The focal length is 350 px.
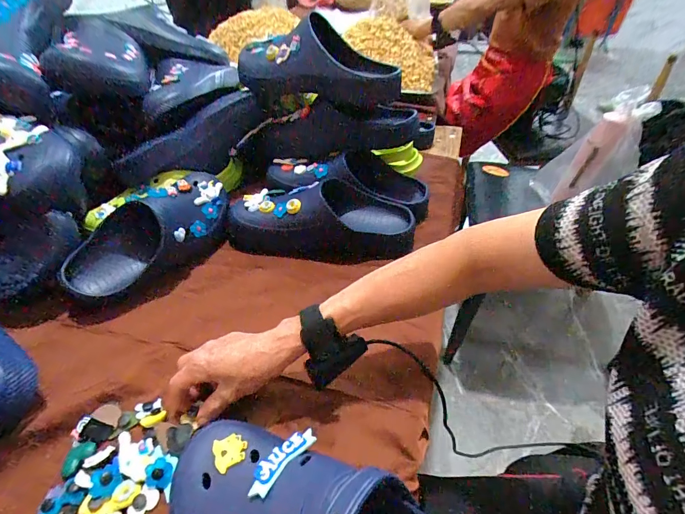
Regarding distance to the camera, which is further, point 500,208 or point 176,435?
point 500,208

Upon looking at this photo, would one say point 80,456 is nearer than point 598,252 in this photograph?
No

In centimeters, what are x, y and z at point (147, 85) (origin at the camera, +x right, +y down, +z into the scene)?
(-33.9, -29.7, 61.5)

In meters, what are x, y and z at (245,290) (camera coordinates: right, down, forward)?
(-0.143, 0.050, 0.527)

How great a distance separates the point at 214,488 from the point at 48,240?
1.318ft

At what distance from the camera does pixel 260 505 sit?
26.7 centimetres

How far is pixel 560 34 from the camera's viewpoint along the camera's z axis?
131.3cm

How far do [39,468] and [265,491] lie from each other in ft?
0.832

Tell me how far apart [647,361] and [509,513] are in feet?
0.959

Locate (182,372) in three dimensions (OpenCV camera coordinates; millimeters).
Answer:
(-165, 120, 365)

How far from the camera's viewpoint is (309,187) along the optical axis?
0.595 meters

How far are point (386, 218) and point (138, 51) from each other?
52.8 centimetres

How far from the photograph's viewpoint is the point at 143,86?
60.5 cm

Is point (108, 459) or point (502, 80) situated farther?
point (502, 80)

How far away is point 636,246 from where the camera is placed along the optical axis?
22.5cm

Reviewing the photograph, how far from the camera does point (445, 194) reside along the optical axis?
0.701 m

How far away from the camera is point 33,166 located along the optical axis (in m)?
0.457

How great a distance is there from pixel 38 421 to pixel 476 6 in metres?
1.616

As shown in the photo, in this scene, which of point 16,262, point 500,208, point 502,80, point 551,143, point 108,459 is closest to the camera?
point 108,459

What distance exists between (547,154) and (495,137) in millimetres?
202

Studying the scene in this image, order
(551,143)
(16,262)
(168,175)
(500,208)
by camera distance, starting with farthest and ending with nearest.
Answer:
(551,143) > (500,208) > (168,175) > (16,262)

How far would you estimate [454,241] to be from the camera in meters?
0.347

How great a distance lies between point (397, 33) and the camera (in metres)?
1.118
